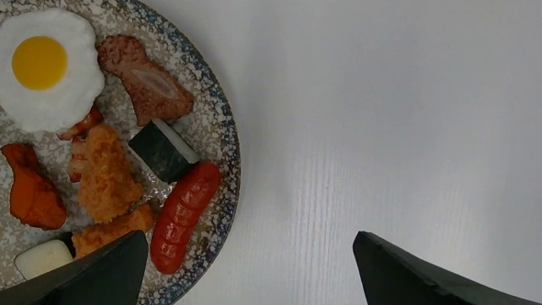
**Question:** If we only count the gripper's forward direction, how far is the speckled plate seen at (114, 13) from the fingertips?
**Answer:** The speckled plate is 188 millimeters ahead.

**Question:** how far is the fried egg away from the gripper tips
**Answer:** Approximately 208 millimeters.

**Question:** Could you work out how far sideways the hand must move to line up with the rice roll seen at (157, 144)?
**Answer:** 66 millimeters left, roughly.

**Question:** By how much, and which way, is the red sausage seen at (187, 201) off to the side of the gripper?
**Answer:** Estimate: 49 millimeters left.

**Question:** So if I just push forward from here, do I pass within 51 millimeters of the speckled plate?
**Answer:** no

